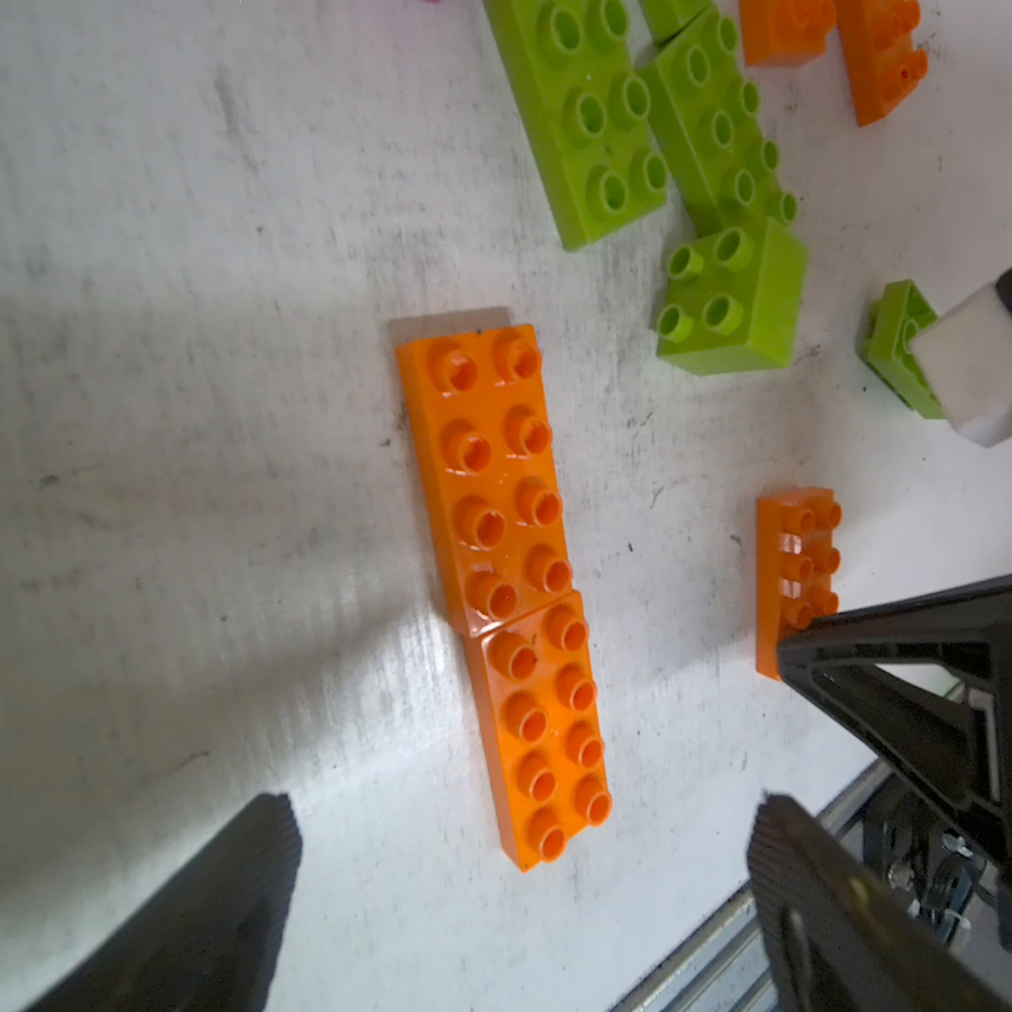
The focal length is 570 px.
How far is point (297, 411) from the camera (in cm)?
11.1
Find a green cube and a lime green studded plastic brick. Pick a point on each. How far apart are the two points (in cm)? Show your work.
Green cube: at (901, 314), depth ≈ 22.2 cm
Lime green studded plastic brick: at (581, 93), depth ≈ 12.6 cm
Difference across the image ≈ 13.7 cm
Depth difference = 22.2 - 12.6 = 9.6 cm
Straight-line distance = √(difference across the image² + depth difference²) = √(13.7² + 9.6²) = 16.7 cm
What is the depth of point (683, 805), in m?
0.195
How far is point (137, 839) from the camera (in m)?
0.103
